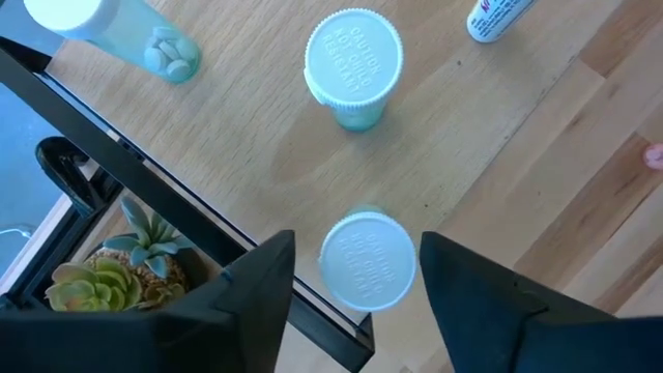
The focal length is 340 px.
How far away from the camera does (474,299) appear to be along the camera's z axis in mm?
74

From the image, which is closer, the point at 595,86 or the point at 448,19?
the point at 448,19

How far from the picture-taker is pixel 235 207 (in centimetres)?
15.6

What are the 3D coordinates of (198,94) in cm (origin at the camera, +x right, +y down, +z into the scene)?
(-6.3, -4.4, 15.6)

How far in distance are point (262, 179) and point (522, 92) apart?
0.119 metres

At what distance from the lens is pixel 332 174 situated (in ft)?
0.496

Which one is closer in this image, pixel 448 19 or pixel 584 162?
pixel 448 19

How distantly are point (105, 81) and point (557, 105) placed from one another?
12.61 inches

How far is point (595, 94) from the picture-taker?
0.899ft

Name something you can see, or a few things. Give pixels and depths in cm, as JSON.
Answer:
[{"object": "small plant", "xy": [115, 274], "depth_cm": 24.0}, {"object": "green bottle", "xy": [368, 262], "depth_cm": 9.0}]

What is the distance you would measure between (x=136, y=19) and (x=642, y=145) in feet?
1.175

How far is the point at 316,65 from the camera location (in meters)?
0.089

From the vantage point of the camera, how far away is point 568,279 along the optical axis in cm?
28.1

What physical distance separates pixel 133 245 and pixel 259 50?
0.164 meters

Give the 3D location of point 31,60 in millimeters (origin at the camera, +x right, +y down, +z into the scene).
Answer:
(-140, -60, 154)

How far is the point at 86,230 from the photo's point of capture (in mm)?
306

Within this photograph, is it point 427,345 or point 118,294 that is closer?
point 118,294

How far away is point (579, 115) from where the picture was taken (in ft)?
0.905
